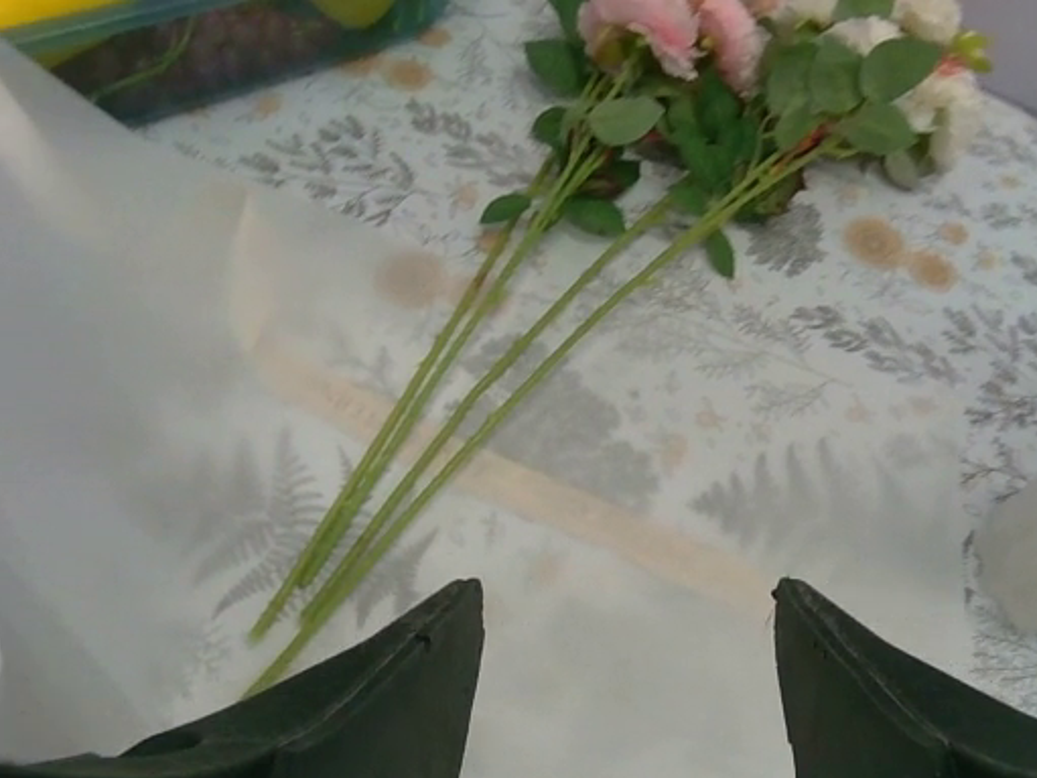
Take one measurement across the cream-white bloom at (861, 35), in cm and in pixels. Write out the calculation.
Physical size ≈ 3.4 cm
Opposite edges: (839, 38), (900, 32)
Size in pixels = √((900 - 839)² + (38 - 32)²) = 61 px
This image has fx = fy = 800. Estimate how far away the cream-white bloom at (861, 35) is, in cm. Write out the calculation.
Distance from the camera = focal length × physical size / size in pixels = 800 × 3.4 / 61 = 44.6 cm
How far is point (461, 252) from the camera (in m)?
0.463
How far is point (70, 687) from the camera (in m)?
0.349
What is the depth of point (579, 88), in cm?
50.9
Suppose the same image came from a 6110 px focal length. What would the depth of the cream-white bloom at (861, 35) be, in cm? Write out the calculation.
Distance from the camera = focal length × physical size / size in pixels = 6110 × 3.4 / 61 = 340.6 cm
